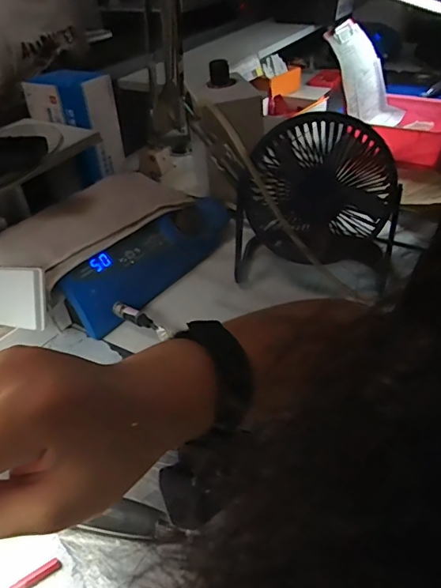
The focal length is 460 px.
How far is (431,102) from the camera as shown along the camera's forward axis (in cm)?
90.5

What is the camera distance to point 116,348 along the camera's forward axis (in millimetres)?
507

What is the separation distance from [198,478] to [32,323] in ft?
0.854

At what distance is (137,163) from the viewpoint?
0.843 meters

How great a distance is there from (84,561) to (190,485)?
132mm

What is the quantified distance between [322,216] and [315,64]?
933 mm

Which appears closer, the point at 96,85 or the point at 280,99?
the point at 96,85

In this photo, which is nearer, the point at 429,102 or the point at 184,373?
the point at 184,373

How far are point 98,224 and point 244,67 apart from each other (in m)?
0.599

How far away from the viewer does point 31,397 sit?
0.575ft

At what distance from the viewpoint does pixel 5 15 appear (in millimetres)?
1383

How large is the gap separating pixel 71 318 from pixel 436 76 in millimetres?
1175

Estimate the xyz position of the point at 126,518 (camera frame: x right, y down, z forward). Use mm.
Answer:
(-69, 165, 341)

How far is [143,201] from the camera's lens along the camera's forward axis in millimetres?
601

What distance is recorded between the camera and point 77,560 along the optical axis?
1.092ft

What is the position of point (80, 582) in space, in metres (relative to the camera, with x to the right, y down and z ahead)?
(-0.098, 0.201, 0.324)

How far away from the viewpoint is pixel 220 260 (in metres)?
0.624

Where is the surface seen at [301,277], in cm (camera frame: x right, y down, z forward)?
(10.1, -2.1, 57.9)

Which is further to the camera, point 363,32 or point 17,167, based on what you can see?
point 363,32

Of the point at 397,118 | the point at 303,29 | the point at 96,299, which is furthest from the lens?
the point at 303,29

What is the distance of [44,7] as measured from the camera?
1.457 metres

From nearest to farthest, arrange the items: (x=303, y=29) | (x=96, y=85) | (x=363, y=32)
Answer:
(x=96, y=85) → (x=363, y=32) → (x=303, y=29)

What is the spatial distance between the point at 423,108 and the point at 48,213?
0.757 metres
